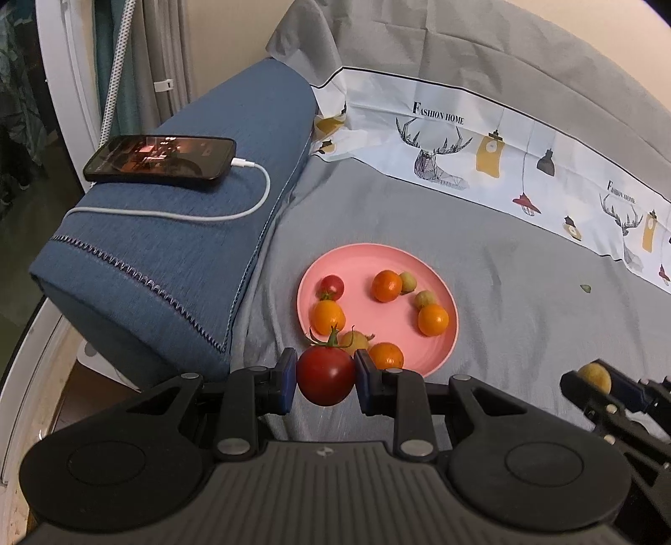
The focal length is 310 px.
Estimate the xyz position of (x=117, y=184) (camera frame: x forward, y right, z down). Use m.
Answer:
(0.245, -0.206, -0.094)

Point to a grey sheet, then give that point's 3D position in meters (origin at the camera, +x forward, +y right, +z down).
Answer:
(503, 294), at (0.432, 0.273, 0.022)

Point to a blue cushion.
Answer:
[176,252]

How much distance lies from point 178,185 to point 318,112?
0.417 meters

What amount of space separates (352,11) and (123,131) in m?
0.625

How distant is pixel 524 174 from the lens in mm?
623

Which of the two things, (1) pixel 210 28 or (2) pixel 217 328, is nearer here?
(2) pixel 217 328

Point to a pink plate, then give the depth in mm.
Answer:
[423, 268], 412 mm

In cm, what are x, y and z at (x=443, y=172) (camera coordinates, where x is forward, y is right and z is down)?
(61.2, 24.9, -23.1)

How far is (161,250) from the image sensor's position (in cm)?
22.6

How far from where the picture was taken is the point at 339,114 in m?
0.574

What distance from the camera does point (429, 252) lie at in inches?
18.44

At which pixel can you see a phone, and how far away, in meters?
[158, 156], 0.264 meters

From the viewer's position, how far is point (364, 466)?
0.054 meters

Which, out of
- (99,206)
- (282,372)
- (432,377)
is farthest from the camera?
(432,377)

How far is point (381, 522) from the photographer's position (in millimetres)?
40

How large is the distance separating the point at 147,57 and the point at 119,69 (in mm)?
137

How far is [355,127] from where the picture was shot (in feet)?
2.156

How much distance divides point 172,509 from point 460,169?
0.729 metres

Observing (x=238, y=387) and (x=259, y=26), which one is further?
(x=259, y=26)

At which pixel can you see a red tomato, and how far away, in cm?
[325,381], 12.7 cm

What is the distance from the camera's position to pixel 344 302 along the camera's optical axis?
0.384 m
